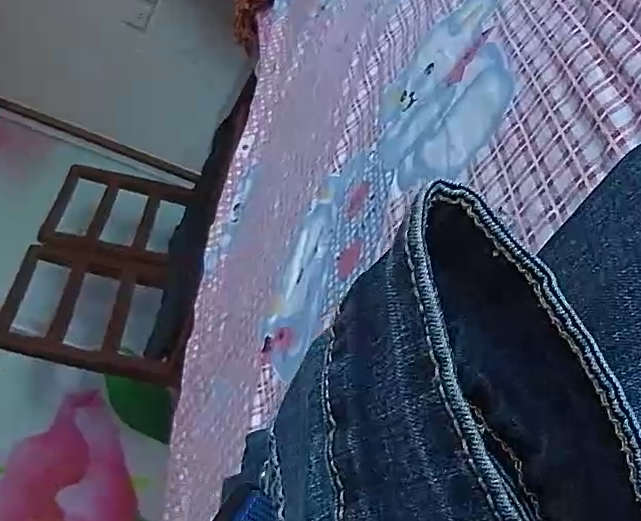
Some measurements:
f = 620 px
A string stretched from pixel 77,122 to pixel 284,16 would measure 1.3 m.
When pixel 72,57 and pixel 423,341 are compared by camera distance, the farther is pixel 72,57.
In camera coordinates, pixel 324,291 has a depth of 0.4 m.
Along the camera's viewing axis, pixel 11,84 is 2.1 m out.
